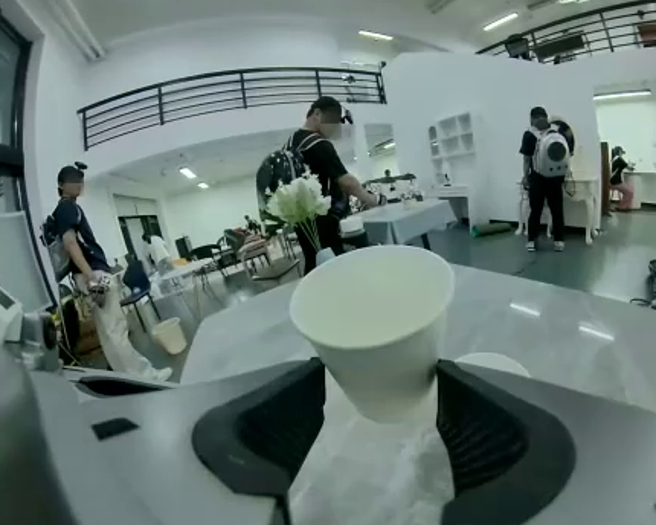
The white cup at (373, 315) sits 7.8 centimeters from the camera.
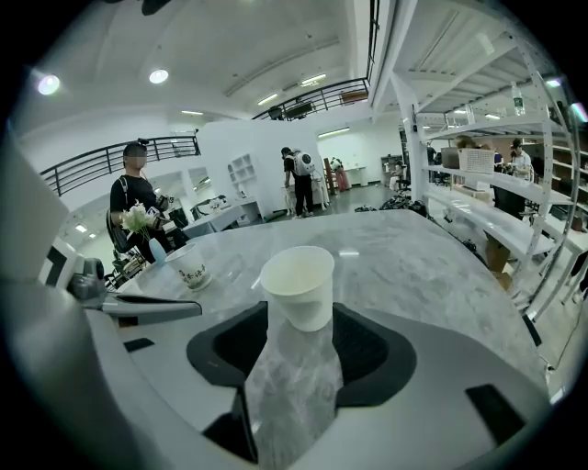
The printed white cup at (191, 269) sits 23.0 centimeters from the camera.
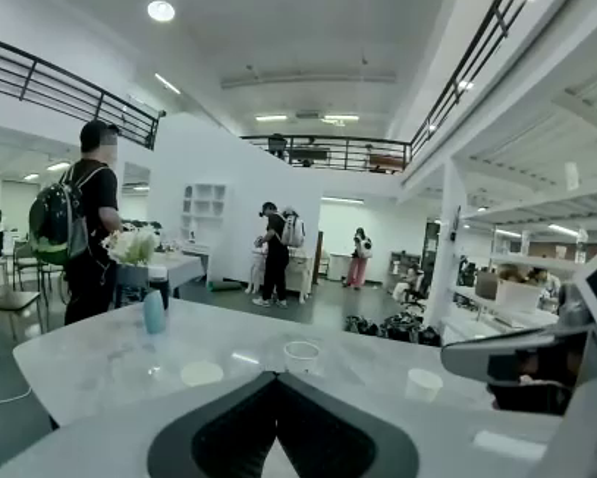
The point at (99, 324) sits 47.6 centimeters from the camera.
